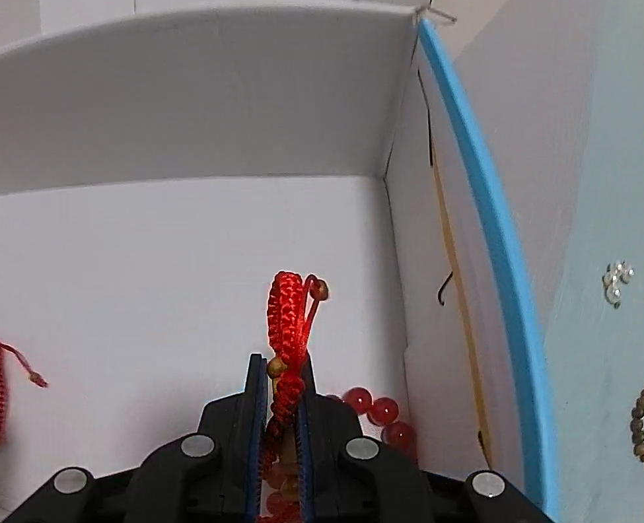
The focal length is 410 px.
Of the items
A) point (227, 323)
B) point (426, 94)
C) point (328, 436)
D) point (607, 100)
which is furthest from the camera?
point (607, 100)

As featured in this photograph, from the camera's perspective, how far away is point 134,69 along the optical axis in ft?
0.577

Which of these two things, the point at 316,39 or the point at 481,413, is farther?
the point at 316,39

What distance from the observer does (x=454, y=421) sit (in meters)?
0.134

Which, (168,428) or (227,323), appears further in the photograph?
(227,323)

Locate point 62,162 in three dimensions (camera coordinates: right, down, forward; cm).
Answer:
(-17.2, -6.8, 22.6)

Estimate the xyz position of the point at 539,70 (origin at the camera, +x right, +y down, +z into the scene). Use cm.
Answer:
(24.8, -21.2, 37.3)

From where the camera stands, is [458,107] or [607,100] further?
[607,100]

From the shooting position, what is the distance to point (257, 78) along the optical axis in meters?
0.191

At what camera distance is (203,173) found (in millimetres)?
250

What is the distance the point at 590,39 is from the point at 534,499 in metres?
0.647

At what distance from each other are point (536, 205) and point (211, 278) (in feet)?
0.743

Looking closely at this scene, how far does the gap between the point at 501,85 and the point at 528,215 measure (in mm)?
165

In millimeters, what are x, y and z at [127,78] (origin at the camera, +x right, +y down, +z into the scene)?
(-99, -97, 180)

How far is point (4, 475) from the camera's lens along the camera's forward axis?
0.513 feet

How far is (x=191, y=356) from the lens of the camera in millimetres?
201

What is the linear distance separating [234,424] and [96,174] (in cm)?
22.8

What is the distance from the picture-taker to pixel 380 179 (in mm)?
260

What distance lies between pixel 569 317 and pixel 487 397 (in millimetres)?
156

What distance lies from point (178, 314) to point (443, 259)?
14.2 cm

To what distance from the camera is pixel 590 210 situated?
0.882 ft

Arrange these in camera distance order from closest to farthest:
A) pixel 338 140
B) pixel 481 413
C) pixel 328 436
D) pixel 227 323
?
pixel 328 436
pixel 481 413
pixel 227 323
pixel 338 140

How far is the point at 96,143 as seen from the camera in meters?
0.216
